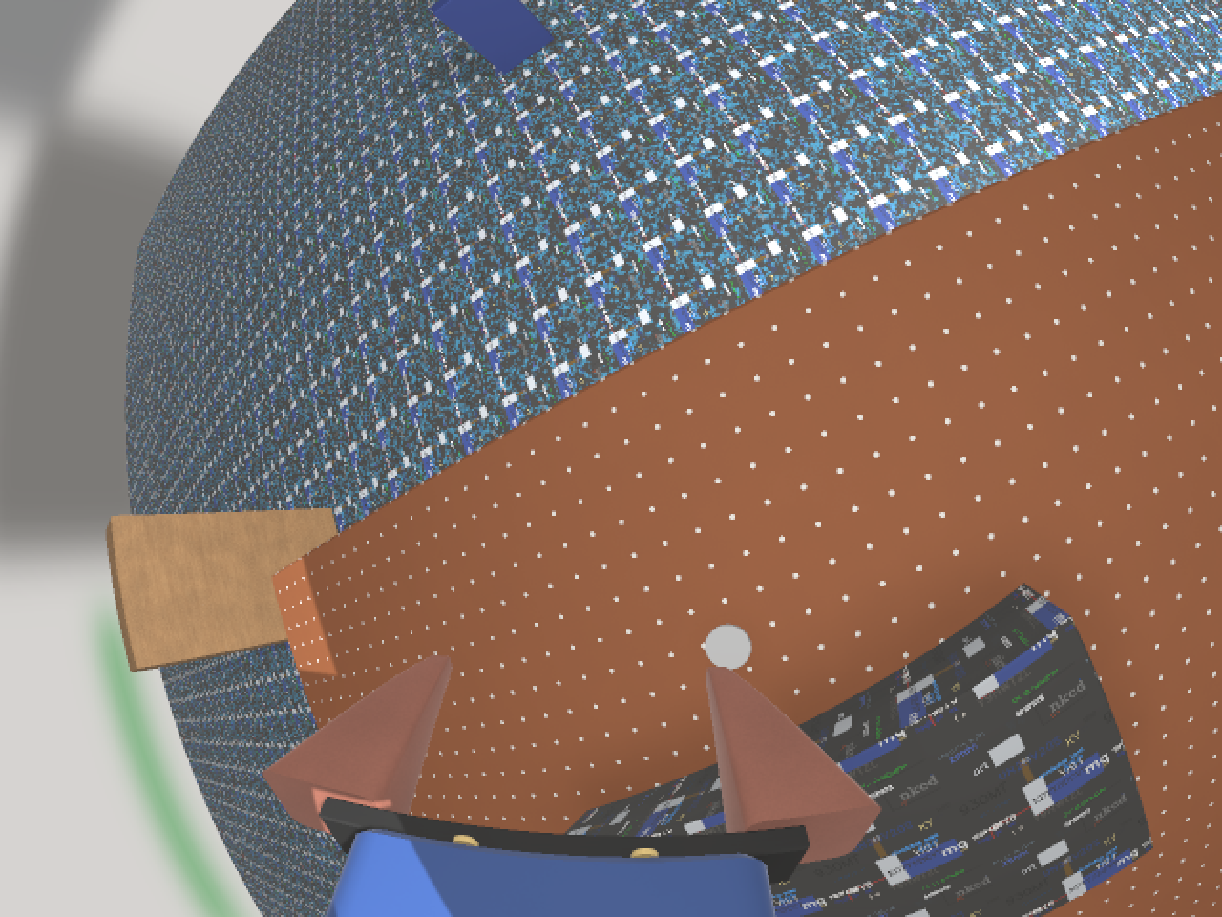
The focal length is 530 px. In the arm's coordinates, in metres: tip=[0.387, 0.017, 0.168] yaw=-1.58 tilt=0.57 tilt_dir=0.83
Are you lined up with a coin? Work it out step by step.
Coin: at (728, 646)
Spot straight below the gripper: (666, 613)
Gap right in the image ≈ 0.027 m
Gap up in the image ≈ -0.010 m
Image right, in the arm's axes = (cos(yaw), sin(yaw)) = (cos(-1.58), sin(-1.58)) = (-0.009, -1.000)
Image up, in the arm's axes = (-sin(yaw), cos(yaw)) = (1.000, -0.009)
Move = gap right × image right + gap up × image up = 0.027 × (-0.009, -1.000) + (-0.010) × (1.000, -0.009) = (-0.010, -0.027) m
Target = tip + move = (0.387, 0.017) + (-0.010, -0.027) = (0.377, -0.010) m
Length of the move = √((-0.010)² + (-0.027)²) = 0.029 m
Lined up (within 0.02 m)? 0.029 ≥ 0.02, so no
